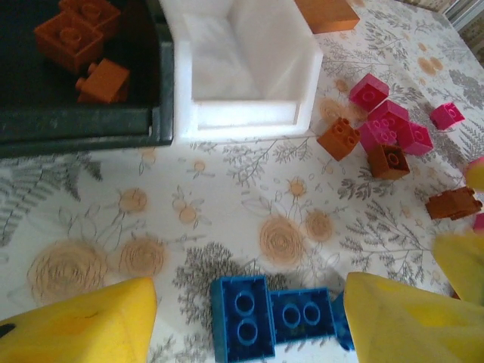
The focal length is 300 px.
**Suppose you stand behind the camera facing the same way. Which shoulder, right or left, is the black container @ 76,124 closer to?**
left

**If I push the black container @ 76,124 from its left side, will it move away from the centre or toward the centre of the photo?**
toward the centre

